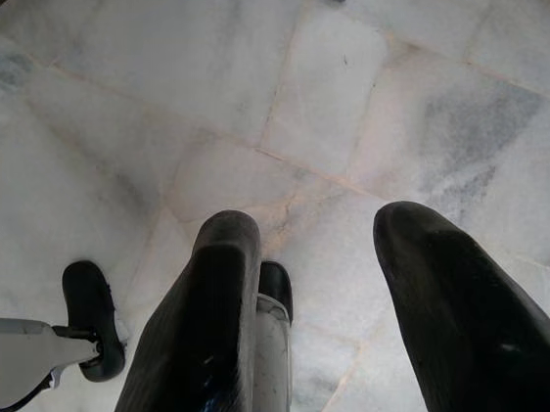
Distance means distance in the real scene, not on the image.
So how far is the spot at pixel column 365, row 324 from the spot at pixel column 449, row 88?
about 39.9 cm
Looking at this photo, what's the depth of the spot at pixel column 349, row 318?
about 62.5 cm
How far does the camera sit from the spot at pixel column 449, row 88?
about 63.0 cm
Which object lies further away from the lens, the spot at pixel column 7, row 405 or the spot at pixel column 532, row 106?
the spot at pixel column 532, row 106
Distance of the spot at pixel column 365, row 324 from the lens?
about 62.4 cm
